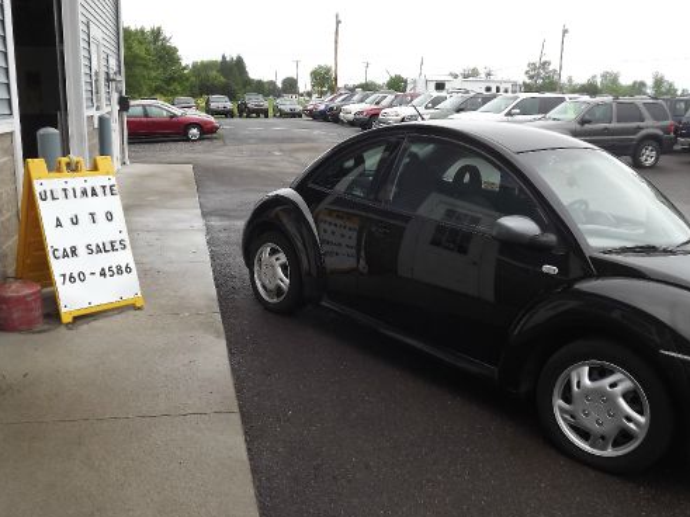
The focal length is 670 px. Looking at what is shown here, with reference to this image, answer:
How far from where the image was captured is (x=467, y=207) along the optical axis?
3.87 metres

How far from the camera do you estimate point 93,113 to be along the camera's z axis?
1120cm

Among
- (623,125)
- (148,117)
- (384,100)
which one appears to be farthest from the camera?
(384,100)

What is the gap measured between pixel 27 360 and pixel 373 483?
2.51 metres

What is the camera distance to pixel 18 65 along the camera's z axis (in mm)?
10910

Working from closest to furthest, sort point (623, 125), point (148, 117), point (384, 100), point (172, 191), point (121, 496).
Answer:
point (121, 496) < point (172, 191) < point (623, 125) < point (148, 117) < point (384, 100)

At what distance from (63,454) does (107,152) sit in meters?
9.08

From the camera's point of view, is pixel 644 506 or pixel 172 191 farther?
pixel 172 191

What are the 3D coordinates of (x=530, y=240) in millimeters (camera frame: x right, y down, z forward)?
(943, -90, 3398)

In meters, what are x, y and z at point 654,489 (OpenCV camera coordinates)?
(1.45, 1.09, 3.16)

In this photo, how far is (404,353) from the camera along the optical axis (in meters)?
4.63

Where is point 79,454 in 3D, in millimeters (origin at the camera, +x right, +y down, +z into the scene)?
(-1298, 958, 3237)

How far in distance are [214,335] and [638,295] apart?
2944 mm

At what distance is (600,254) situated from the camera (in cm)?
335

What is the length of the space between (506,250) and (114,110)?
12591 millimetres

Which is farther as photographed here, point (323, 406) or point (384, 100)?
point (384, 100)

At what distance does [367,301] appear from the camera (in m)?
4.39

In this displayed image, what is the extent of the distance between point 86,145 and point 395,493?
26.5 feet

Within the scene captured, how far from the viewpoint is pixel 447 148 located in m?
4.11

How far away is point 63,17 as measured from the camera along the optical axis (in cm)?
902

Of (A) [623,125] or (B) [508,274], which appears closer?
(B) [508,274]

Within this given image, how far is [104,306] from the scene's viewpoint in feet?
16.9

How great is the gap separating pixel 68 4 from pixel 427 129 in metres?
6.96
